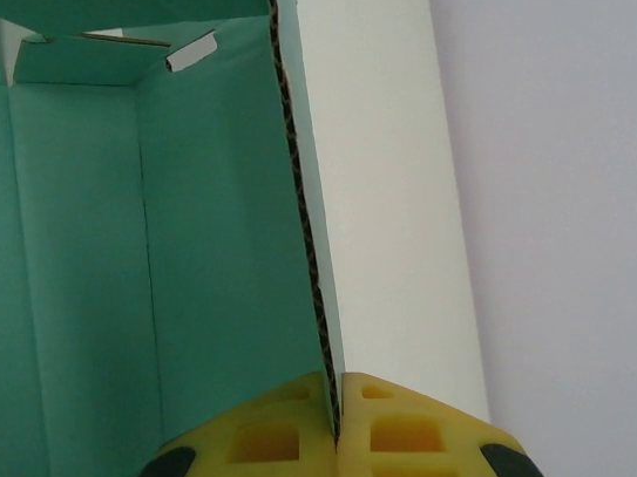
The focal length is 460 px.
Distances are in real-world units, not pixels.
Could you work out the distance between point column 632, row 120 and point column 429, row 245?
21.1 centimetres.
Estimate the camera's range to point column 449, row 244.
46.4 centimetres.
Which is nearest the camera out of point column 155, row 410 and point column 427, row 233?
Point column 155, row 410.
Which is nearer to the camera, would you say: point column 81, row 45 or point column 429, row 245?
Point column 81, row 45.
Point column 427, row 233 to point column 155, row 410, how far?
30.4 centimetres.
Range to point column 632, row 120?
39.3 centimetres.
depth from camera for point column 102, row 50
14.1 centimetres.
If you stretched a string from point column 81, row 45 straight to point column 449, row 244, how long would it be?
39.2 centimetres.
